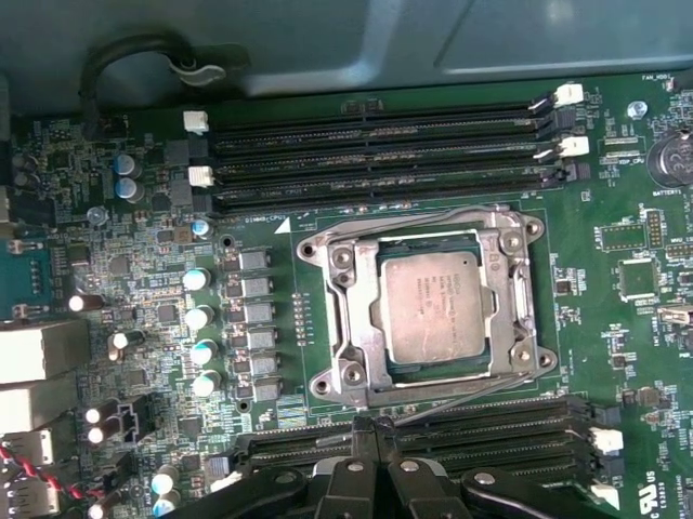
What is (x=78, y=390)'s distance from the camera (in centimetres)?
16.8

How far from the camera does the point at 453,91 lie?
177 millimetres

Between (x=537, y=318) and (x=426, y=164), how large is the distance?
0.079 m

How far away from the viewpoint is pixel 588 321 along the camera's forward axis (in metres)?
0.180

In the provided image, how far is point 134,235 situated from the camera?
0.556ft

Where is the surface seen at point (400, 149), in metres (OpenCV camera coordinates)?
(0.022, -0.047, 0.174)

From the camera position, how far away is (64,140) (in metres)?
0.168

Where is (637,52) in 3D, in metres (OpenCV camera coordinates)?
(0.116, -0.085, 0.169)

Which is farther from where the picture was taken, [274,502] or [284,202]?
[284,202]

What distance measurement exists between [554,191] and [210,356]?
0.510 feet

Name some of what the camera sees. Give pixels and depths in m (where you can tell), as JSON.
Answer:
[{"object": "cpu cover", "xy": [355, 314], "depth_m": 0.168}, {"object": "thin wire locking lever", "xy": [476, 396]}]

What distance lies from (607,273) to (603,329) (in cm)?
2.4

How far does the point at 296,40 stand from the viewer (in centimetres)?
14.3

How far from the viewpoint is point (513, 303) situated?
17.2 centimetres

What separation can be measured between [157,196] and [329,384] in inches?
4.01

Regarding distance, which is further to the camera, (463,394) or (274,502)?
(463,394)

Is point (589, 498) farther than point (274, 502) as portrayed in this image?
Yes

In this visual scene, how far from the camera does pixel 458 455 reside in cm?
17.2
